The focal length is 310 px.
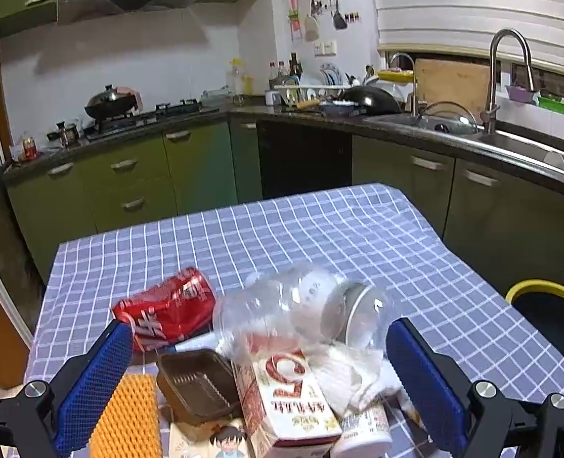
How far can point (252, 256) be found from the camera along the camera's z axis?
1.495ft

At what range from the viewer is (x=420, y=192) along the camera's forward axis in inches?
36.17

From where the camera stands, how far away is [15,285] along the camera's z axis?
0.891m

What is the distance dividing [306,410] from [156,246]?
0.377m

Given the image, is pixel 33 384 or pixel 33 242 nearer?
pixel 33 384

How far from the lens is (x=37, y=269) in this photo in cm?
127.9

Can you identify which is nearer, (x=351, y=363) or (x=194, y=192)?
(x=351, y=363)

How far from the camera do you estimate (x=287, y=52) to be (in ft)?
5.896

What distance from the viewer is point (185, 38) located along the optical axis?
1784mm

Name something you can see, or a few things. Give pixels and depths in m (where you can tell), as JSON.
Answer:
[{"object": "cartoon-printed card", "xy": [208, 456], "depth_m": 0.182}, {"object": "brown plastic tray", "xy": [198, 385], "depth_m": 0.246}, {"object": "bin", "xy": [557, 289]}, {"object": "milk carton", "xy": [289, 401], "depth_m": 0.194}, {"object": "small white bottle", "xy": [362, 436], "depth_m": 0.169}, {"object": "orange foam net", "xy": [129, 446]}]

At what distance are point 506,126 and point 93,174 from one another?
6.210 feet

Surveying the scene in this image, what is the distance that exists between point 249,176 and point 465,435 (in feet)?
5.524

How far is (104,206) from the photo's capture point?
1390 millimetres

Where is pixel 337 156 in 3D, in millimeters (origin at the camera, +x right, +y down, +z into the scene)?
(213, -275, 1158)

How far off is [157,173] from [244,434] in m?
1.523

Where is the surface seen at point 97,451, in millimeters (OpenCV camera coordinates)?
(-138, 172, 161)

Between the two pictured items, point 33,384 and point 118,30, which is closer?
point 33,384

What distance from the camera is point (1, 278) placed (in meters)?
0.758
